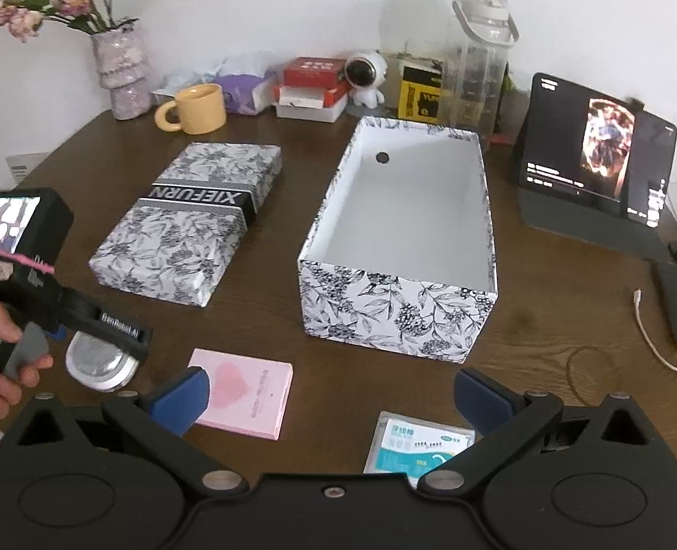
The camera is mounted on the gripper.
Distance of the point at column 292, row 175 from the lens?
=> 21.0in
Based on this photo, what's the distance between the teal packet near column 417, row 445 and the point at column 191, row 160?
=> 18.1in
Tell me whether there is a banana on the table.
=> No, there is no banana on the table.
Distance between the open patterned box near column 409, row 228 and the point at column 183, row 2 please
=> 26.2in
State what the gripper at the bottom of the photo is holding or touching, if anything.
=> The gripper's jaws are open and it isn't holding anything.
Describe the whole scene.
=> A dark brown table holds an open floral-patterned box with its lid lying beside it, along with a pink box, a small teal and white package and a round silvery item. Along the back are a vase of flowers, a yellow mug, some small boxes, a white astronaut-like figure, a clear pitcher and a tablet with its screen on. A black gripper with blue pads is in the foreground, and a hand holds another black device at the left edge.
